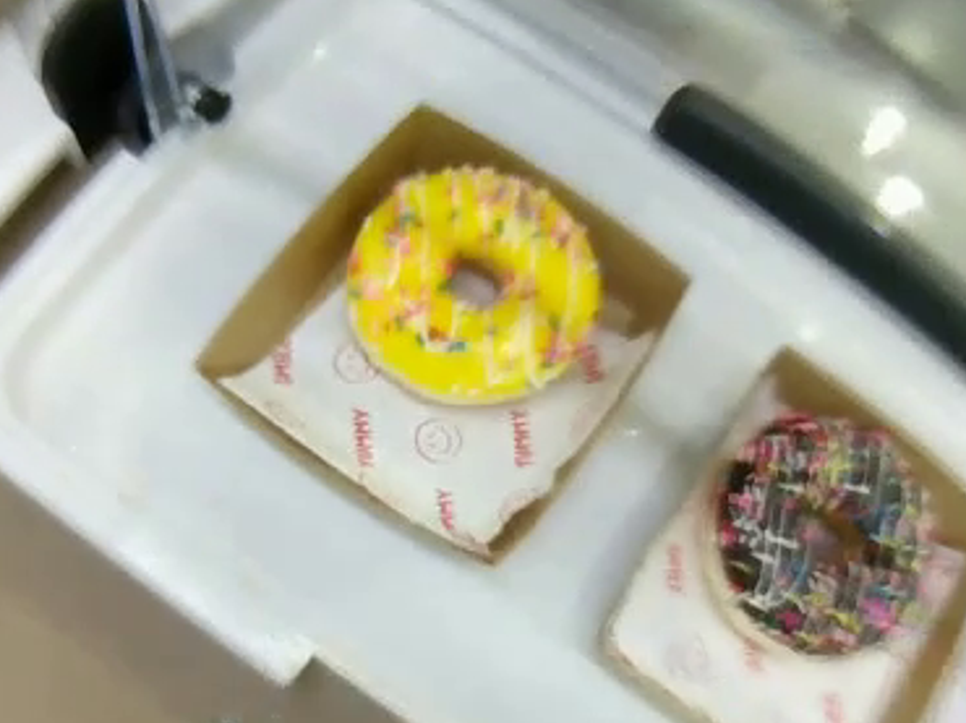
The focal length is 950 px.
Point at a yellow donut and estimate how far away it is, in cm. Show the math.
Location: (447, 348)
Endpoints: (348, 285), (599, 285)
Apparent size = 599 - 348 = 251 px
Actual size: about 9.1 cm
Depth = focal length * actual size / apparent size = 950 * 9.1 / 251 = 34.4 cm
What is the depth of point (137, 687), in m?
0.33
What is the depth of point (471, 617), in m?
0.34
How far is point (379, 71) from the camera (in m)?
0.38
